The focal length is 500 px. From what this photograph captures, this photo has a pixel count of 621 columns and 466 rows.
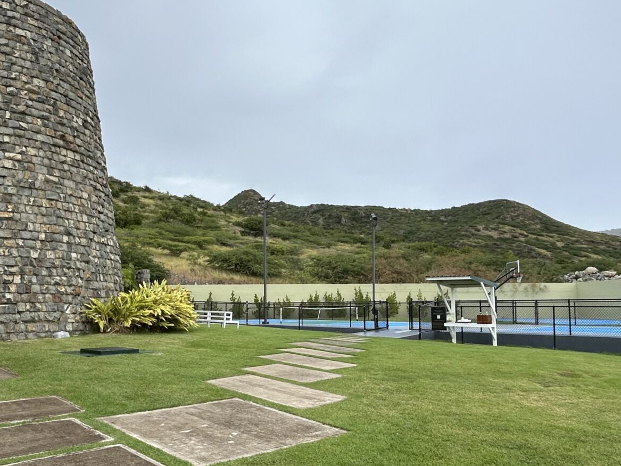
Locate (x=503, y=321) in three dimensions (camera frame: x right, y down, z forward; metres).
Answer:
(7.62, 3.77, 21.39)

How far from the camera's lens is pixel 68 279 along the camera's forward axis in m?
12.7

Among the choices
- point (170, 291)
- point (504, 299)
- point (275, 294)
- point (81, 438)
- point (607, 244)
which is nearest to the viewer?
point (81, 438)

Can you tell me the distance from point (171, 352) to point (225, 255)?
32.8 metres

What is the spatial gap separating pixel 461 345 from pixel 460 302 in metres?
4.33

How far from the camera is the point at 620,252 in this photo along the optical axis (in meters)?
55.0

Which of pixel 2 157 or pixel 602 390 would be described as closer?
pixel 602 390

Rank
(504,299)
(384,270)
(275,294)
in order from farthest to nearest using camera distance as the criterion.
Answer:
(384,270) > (275,294) > (504,299)

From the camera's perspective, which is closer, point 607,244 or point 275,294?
point 275,294

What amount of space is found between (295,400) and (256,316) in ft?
69.1

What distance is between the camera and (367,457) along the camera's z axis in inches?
149

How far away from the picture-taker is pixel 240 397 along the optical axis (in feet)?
18.7

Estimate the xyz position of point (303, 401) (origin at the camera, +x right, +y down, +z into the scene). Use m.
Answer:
(-0.13, 1.92, 5.55)

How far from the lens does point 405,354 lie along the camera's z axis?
33.0 feet

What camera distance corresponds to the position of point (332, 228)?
68.1 metres

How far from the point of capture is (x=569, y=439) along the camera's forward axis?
4.48 meters

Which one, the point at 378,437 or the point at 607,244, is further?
the point at 607,244

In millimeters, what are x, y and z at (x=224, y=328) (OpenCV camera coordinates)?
(-2848, 3145, 15636)

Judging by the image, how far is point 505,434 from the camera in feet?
14.9

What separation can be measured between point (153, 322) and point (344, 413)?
9.20 metres

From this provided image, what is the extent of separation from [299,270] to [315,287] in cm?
1182

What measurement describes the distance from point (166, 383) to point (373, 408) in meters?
2.66

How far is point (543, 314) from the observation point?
22.4 m
